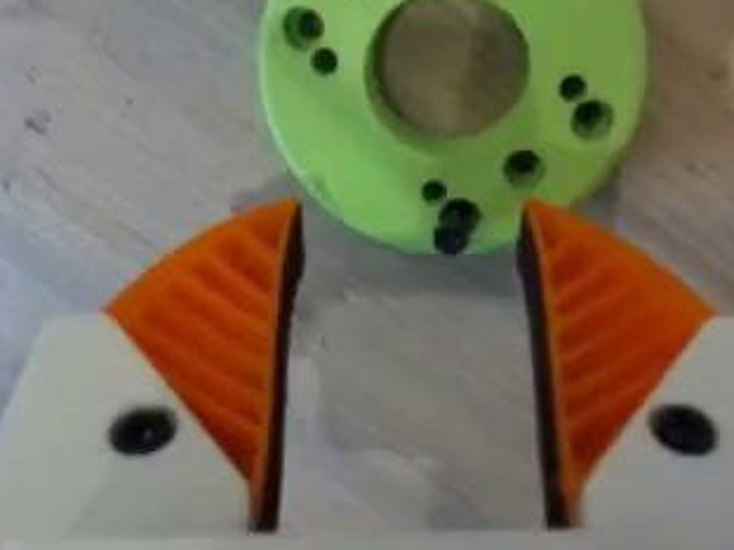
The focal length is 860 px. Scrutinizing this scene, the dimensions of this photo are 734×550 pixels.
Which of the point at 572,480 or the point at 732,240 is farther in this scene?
the point at 732,240

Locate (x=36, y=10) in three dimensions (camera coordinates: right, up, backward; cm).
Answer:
(-8.6, 6.9, -22.2)

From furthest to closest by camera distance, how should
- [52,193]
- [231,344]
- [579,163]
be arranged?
[52,193]
[579,163]
[231,344]

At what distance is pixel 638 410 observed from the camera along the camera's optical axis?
0.395 ft

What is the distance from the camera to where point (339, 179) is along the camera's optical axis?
0.210m

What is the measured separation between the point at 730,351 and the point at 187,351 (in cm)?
8.2

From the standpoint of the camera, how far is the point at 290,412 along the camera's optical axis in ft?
0.847

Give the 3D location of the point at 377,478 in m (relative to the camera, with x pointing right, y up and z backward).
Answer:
(0.003, -0.061, -0.263)

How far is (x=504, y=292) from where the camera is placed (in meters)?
0.235

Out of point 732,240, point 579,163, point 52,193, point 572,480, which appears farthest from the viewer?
point 52,193

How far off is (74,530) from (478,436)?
163 millimetres

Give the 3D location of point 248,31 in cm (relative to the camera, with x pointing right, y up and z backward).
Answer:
(-3.0, 6.2, -21.6)

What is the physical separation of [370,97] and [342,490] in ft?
0.409

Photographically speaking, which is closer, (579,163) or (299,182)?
(579,163)

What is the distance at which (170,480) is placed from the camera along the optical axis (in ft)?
0.361

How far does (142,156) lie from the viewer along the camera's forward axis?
233 mm

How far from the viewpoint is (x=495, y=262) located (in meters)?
0.232

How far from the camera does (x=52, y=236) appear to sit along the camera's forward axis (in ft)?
0.807

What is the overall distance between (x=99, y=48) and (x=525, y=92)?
111 millimetres

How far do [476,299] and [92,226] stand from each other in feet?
0.357

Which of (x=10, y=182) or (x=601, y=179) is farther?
(x=10, y=182)

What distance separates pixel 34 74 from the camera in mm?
228

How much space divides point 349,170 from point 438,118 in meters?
0.028
